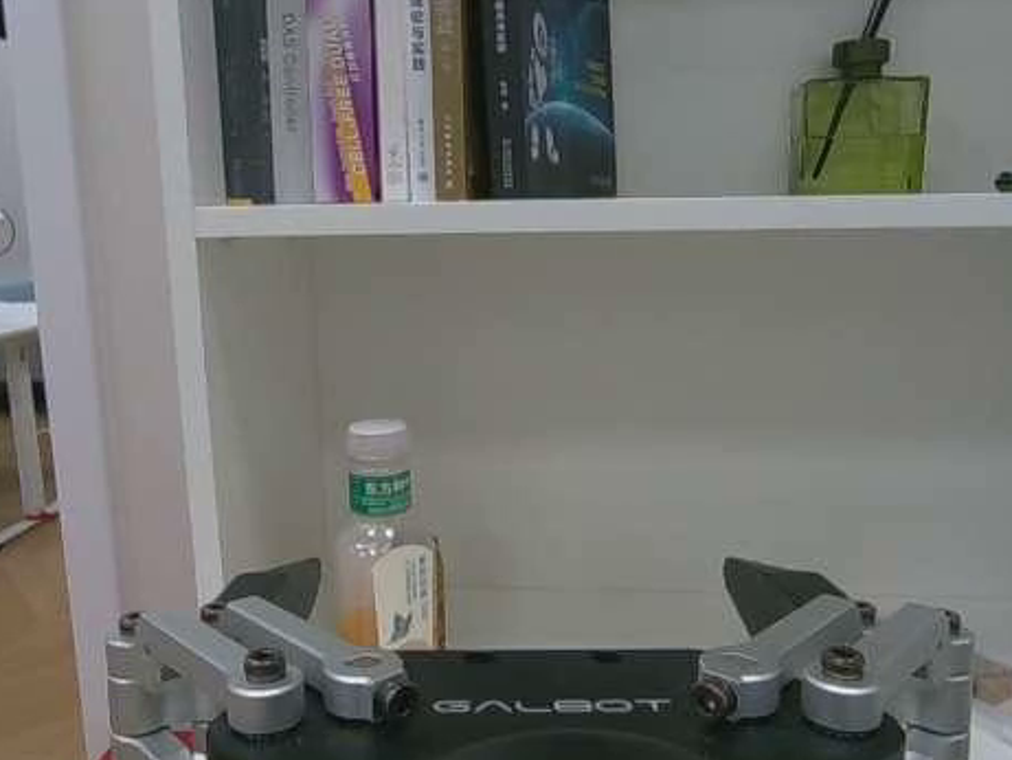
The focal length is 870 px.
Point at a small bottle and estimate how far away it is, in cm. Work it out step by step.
Pixel: (874, 154)
Edge pixels: (795, 116), (927, 116)
Apparent size = 927 − 795 = 132 px
True size ≈ 9.5 cm
Depth = focal length × true size ÷ apparent size = 870 × 9.5 ÷ 132 = 62.6 cm
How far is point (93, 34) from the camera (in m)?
0.736
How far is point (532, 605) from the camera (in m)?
0.754
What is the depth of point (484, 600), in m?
0.765
